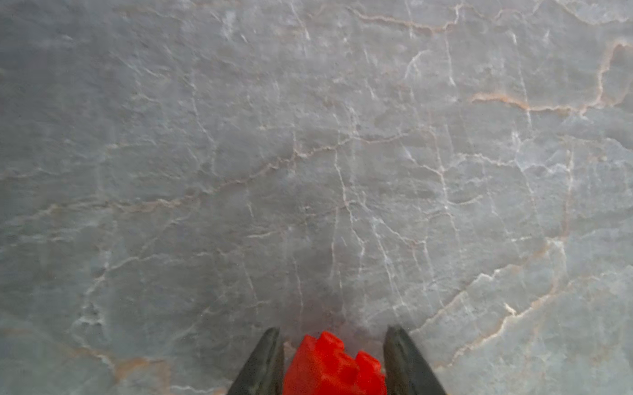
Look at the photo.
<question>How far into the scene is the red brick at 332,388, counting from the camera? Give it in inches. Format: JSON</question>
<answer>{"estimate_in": 3.4}</answer>
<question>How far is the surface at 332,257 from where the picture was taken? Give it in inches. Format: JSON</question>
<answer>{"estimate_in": 4.8}</answer>
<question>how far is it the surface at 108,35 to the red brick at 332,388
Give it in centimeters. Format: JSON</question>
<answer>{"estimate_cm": 13.2}</answer>
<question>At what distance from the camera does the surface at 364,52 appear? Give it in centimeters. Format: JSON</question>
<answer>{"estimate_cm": 12.7}</answer>
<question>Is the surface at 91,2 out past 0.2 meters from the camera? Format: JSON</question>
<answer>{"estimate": false}</answer>
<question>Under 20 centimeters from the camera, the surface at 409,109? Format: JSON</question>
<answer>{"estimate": true}</answer>
